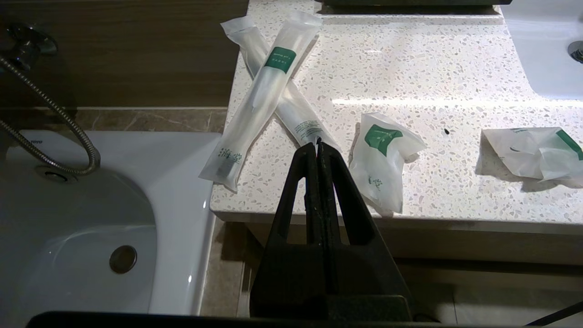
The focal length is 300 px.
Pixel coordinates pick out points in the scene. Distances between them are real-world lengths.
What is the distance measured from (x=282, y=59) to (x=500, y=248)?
309 mm

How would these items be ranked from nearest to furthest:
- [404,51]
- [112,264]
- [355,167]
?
[355,167] < [404,51] < [112,264]

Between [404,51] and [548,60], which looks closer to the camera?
[404,51]

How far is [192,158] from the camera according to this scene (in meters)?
0.551

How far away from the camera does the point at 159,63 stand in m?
0.526

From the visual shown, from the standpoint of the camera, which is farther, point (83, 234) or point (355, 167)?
point (83, 234)

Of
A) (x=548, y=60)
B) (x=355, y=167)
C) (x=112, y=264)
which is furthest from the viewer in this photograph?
(x=112, y=264)

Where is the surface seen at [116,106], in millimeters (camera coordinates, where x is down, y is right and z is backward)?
(-126, -383, -644)

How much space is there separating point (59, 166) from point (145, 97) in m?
0.215

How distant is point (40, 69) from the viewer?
1.829 ft

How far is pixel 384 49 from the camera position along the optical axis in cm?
34.4

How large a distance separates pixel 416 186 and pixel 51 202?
0.864 metres

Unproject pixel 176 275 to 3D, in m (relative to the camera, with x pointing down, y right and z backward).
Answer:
(0.171, -0.177, -0.453)

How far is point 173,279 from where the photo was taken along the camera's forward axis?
17.71 inches

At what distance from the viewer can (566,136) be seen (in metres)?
0.231

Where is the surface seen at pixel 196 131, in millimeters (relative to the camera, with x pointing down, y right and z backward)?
(-68, -194, -608)

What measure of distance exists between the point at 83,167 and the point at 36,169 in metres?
0.137

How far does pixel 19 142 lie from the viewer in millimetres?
557

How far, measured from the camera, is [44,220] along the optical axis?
0.792 meters

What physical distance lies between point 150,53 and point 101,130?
228mm

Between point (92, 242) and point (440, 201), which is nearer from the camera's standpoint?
point (440, 201)

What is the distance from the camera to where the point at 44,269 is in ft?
2.793

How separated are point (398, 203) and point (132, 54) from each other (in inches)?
19.88
